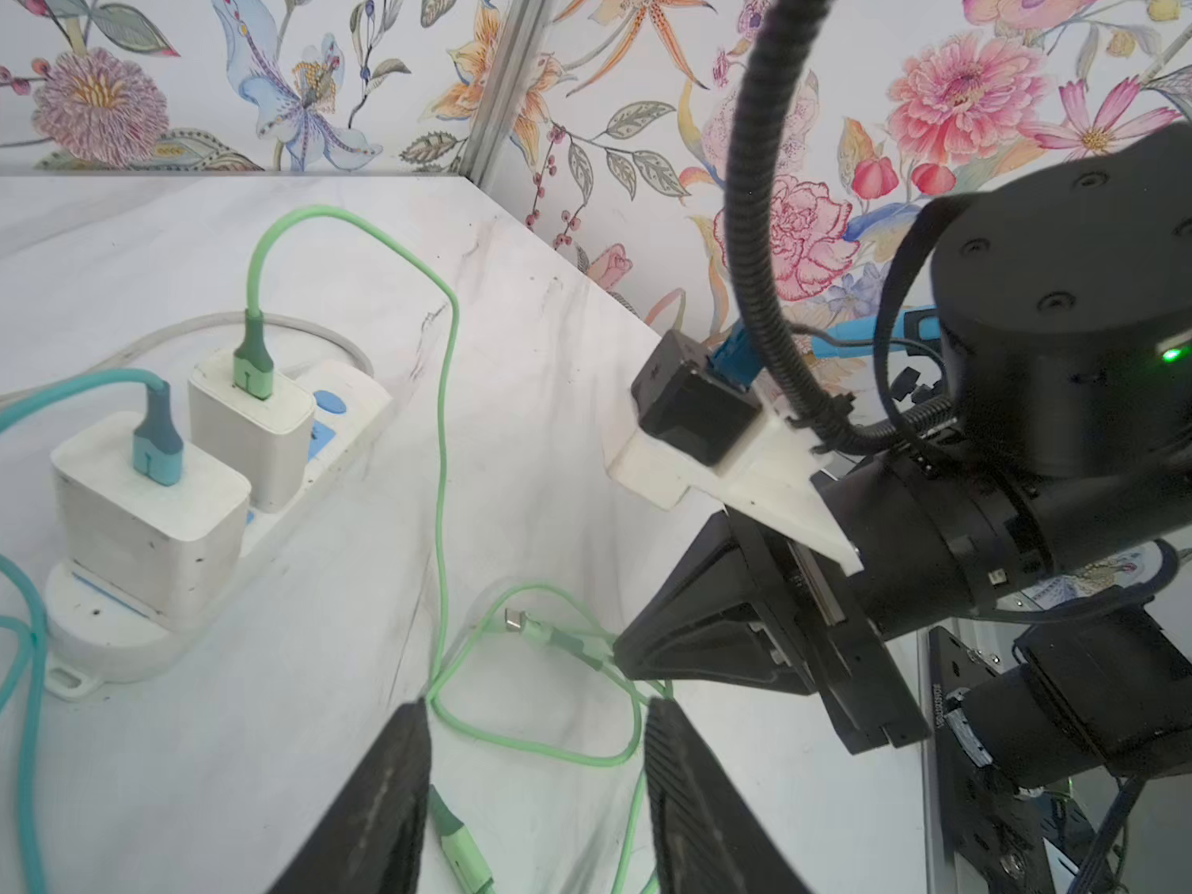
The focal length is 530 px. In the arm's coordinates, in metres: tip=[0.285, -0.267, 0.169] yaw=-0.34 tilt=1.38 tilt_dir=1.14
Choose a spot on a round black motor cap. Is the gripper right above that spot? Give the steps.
Round black motor cap: at (1072, 248)
Spot straight below the gripper: below the picture
Offset right in the picture ≈ 0.094 m
Offset up in the picture ≈ 0.082 m
Picture right, in the arm's axes = (cos(yaw), sin(yaw)) = (cos(-0.34), sin(-0.34)) = (0.943, -0.333)
Picture up, in the arm's axes = (-sin(yaw), cos(yaw)) = (0.333, 0.943)
Move = offset right × picture right + offset up × picture up = 0.094 × (0.943, -0.333) + 0.082 × (0.333, 0.943) = (0.116, 0.046) m
New position = tip + move = (0.285, -0.267) + (0.116, 0.046) = (0.401, -0.221) m
Length of the move = √(0.116² + 0.046²) = 0.125 m
Lined up (within 0.02 m)? 0.125 ≥ 0.02, so no
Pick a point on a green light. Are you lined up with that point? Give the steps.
Green light: at (1172, 352)
Spot straight below the gripper: below the picture
Offset right in the picture ≈ 0.104 m
Offset up in the picture ≈ 0.055 m
Picture right, in the arm's axes = (cos(yaw), sin(yaw)) = (cos(-0.34), sin(-0.34)) = (0.943, -0.333)
Picture up, in the arm's axes = (-sin(yaw), cos(yaw)) = (0.333, 0.943)
Move = offset right × picture right + offset up × picture up = 0.104 × (0.943, -0.333) + 0.055 × (0.333, 0.943) = (0.116, 0.017) m
New position = tip + move = (0.285, -0.267) + (0.116, 0.017) = (0.401, -0.250) m
Length of the move = √(0.116² + 0.017²) = 0.117 m
Lined up (within 0.02 m)? 0.117 ≥ 0.02, so no
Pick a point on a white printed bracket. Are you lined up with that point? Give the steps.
White printed bracket: at (758, 479)
Spot straight below the gripper: below the picture
Offset right in the picture ≈ 0.072 m
Offset up in the picture ≈ 0.083 m
Picture right, in the arm's axes = (cos(yaw), sin(yaw)) = (cos(-0.34), sin(-0.34)) = (0.943, -0.333)
Picture up, in the arm's axes = (-sin(yaw), cos(yaw)) = (0.333, 0.943)
Move = offset right × picture right + offset up × picture up = 0.072 × (0.943, -0.333) + 0.083 × (0.333, 0.943) = (0.096, 0.054) m
New position = tip + move = (0.285, -0.267) + (0.096, 0.054) = (0.381, -0.213) m
Length of the move = √(0.096² + 0.054²) = 0.110 m
Lined up (within 0.02 m)? 0.110 ≥ 0.02, so no
